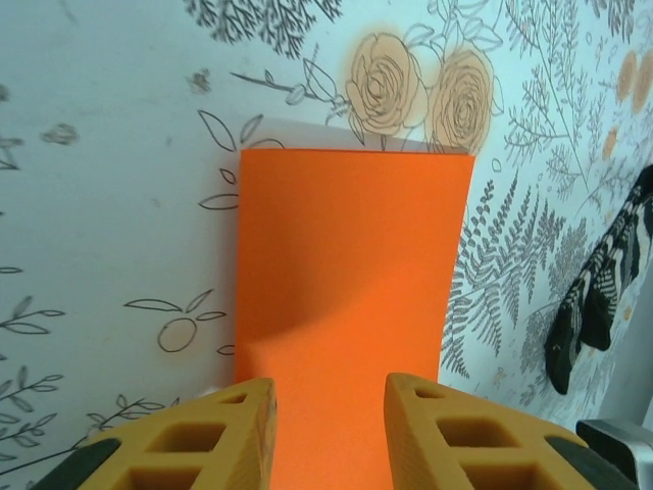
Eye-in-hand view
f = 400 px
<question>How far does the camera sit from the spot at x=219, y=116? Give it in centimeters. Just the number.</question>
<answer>8.1</answer>
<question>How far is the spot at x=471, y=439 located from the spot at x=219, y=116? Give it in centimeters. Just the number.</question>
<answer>7.8</answer>
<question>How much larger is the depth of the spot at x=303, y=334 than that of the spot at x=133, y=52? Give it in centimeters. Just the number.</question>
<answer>3.9</answer>
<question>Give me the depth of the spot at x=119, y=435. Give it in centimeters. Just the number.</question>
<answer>6.6</answer>
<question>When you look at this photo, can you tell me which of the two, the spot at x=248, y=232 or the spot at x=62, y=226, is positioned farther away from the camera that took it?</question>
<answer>spot at x=248, y=232</answer>
